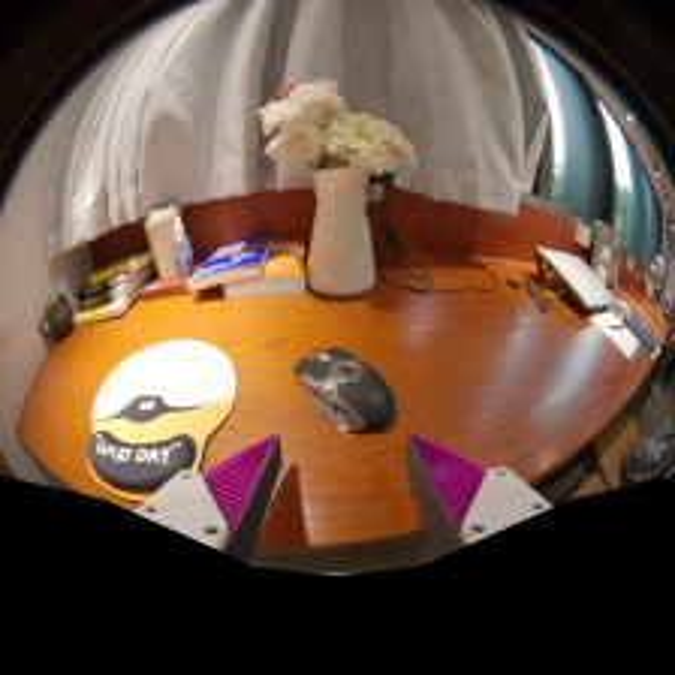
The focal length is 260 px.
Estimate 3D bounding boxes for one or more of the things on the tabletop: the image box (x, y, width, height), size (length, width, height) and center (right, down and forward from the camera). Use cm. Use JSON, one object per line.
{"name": "black computer mouse", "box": [295, 347, 100, 84], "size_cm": [10.6, 5.8, 3.5], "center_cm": [0.5, 5.3, 25.9]}

